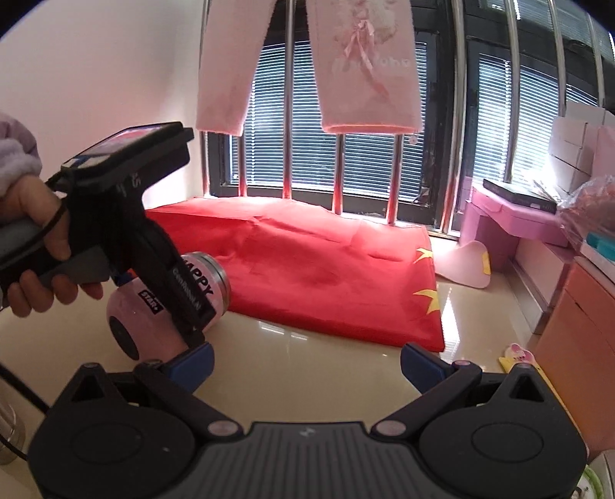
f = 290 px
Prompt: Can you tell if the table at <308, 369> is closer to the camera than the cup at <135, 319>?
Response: no

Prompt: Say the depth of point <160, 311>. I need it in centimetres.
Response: 20.0 centimetres

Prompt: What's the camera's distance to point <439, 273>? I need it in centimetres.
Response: 42.1 centimetres

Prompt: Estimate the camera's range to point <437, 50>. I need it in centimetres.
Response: 46.2 centimetres

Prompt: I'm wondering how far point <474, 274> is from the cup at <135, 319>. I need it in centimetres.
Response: 45.7 centimetres

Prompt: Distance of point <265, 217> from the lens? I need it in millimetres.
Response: 515 millimetres

